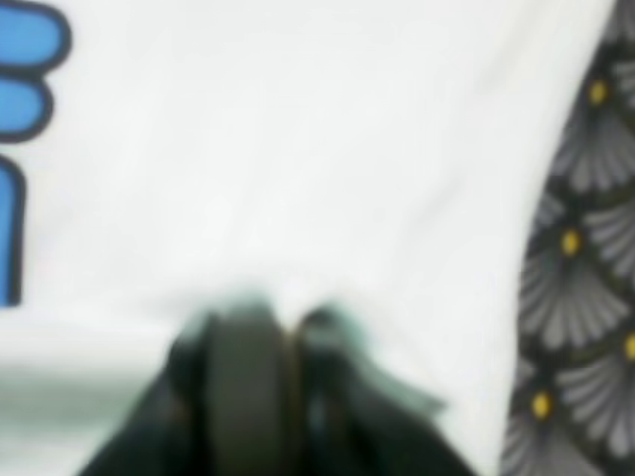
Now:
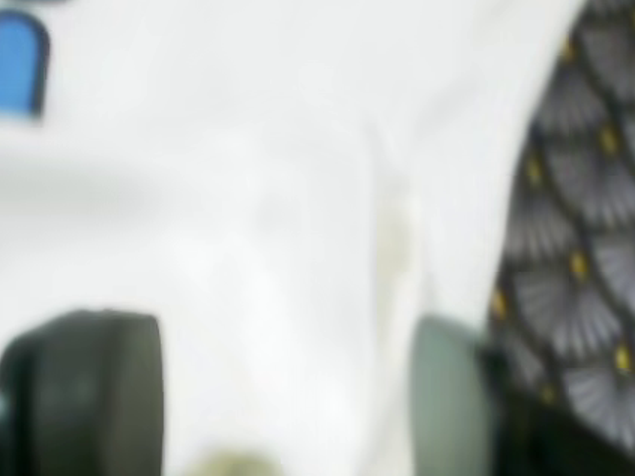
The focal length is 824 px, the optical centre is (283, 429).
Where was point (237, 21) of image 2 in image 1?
[226, 124]
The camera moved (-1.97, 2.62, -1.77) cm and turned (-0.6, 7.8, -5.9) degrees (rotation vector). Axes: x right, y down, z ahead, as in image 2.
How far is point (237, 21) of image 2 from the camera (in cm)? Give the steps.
In image 1: (226, 124)
Lens distortion: small
Without the rotation = (226, 124) rotated by (0.6, -7.8, 5.9) degrees = (144, 99)
Disparity in x = 144 - 237 = -93 px
Pixels from centre = 144 - 283 = -139 px
Depth = (focal length · move right - pixels from centre · move ahead) / disparity = (824 · (-1.97) - (-139) · (-1.77)) / (-93) = (-1623.28 - 246.03) / (-93) = -1869.31 / (-93) = 20.1 cm
